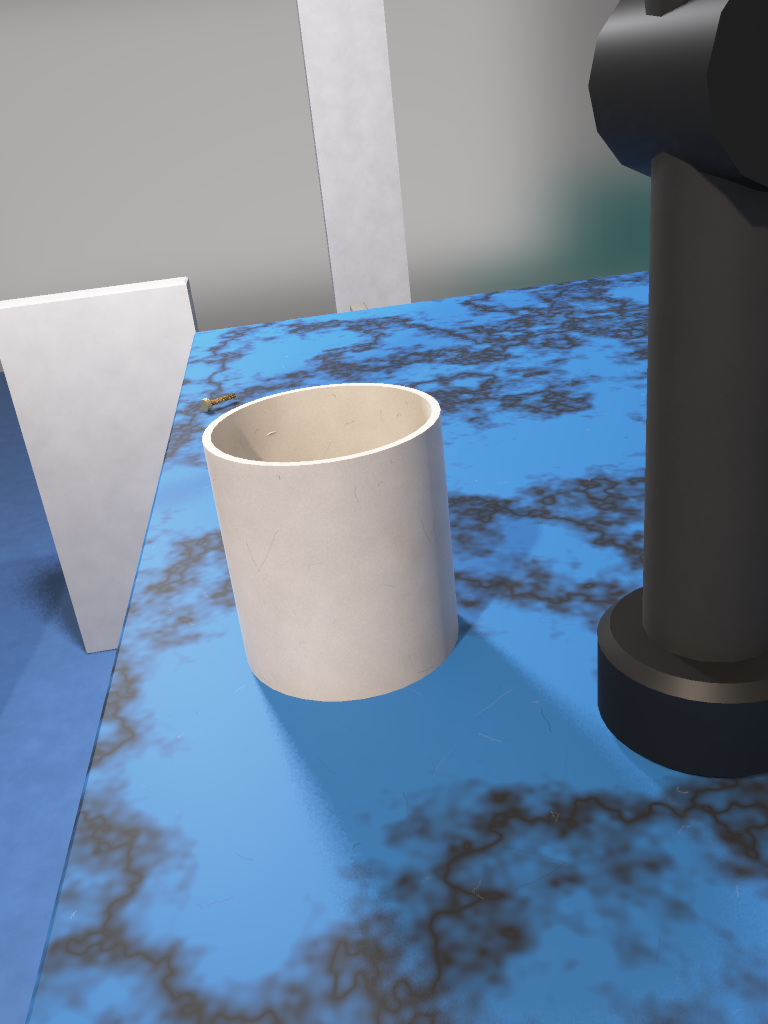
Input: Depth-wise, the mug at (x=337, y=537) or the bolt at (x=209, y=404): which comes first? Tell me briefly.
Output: the mug
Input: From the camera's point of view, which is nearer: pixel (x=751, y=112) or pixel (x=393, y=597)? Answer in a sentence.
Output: That's pixel (x=751, y=112).
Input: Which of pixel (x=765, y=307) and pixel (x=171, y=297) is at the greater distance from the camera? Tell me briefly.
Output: Pixel (x=171, y=297), by depth.
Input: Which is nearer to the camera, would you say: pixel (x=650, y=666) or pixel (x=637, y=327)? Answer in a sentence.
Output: That's pixel (x=650, y=666).
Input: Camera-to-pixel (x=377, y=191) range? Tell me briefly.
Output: Roughly 2.671 m.
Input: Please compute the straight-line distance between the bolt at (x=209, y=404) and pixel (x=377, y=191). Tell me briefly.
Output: approx 2.201 m
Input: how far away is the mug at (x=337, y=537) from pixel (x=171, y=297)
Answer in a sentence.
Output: It comes to 1.528 m.
